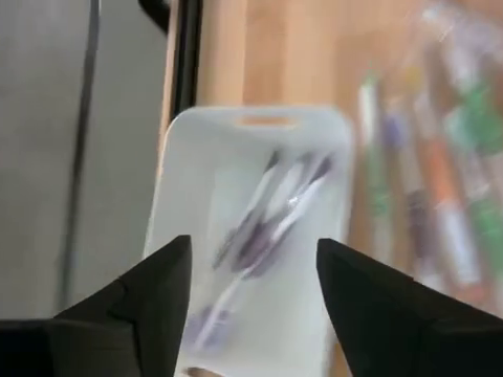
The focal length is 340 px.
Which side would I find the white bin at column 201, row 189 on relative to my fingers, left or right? left
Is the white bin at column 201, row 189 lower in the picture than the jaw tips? no
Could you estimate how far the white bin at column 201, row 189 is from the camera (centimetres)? 28.8 cm
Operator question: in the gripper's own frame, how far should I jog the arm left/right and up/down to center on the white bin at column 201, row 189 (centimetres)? left: 3.0 cm / down: 4.1 cm
